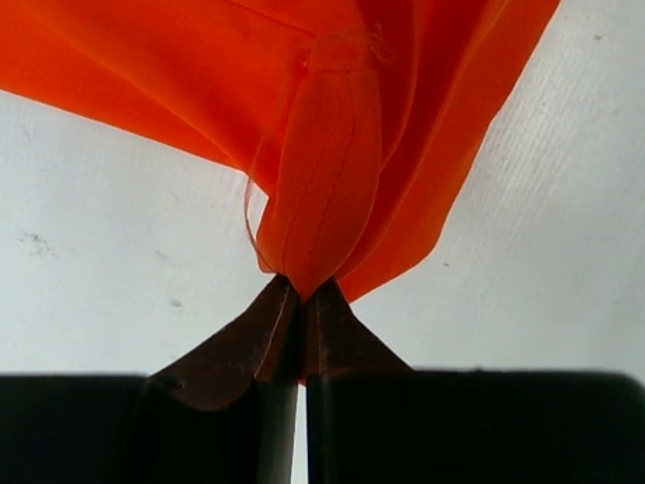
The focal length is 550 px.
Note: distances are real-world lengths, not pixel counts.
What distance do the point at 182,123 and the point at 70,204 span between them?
0.282ft

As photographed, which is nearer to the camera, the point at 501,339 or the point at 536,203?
the point at 536,203

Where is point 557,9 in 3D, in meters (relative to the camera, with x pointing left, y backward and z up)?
(-0.106, -0.239, 0.105)

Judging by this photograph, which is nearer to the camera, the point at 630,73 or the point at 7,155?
the point at 630,73

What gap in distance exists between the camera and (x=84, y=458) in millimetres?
31

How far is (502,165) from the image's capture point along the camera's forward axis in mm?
268

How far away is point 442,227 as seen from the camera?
0.283 meters

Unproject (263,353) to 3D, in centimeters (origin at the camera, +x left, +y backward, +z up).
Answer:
(1.0, -9.0, -1.8)

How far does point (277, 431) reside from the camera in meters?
0.088

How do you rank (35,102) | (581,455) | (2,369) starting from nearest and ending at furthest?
(581,455), (35,102), (2,369)

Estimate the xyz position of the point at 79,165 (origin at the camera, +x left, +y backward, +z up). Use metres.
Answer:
(0.129, -0.288, 0.040)

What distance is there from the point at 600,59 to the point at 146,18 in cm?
20.7

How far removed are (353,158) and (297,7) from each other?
12.0cm

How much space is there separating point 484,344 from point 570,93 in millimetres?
142

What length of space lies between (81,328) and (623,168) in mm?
310

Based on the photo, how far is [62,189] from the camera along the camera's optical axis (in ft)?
0.965

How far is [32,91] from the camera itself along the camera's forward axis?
0.874 feet

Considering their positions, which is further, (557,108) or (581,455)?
(557,108)

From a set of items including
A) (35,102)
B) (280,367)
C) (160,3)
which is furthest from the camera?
(35,102)

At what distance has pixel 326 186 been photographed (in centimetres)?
14.6

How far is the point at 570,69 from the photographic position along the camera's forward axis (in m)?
0.248

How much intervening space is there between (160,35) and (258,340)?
0.194 meters

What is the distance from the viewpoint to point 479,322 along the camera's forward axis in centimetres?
30.3
